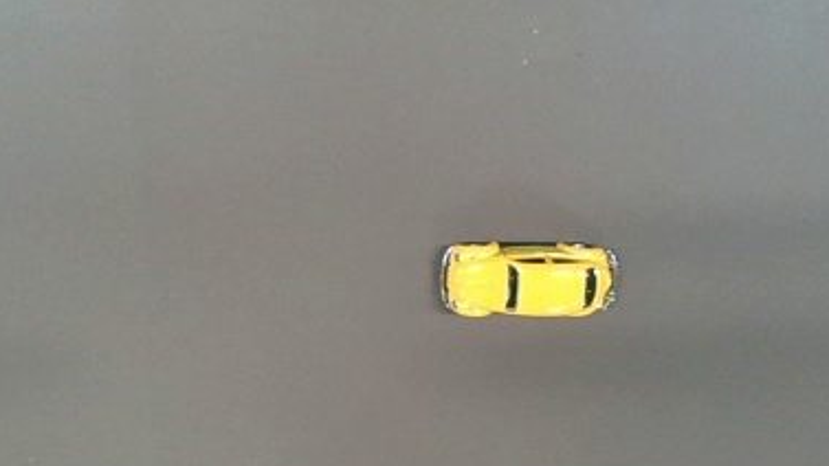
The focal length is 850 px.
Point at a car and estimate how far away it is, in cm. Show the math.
Location: (568, 278)
Endpoints: (440, 279), (616, 279)
Size in pixels = 616 − 440 = 176 px
Physical size ≈ 11.2 cm
Distance from the camera = focal length × physical size / size in pixels = 850 × 11.2 / 176 = 54.1 cm
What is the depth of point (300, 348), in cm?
57.2
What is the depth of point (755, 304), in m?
0.571
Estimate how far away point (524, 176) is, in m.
0.549
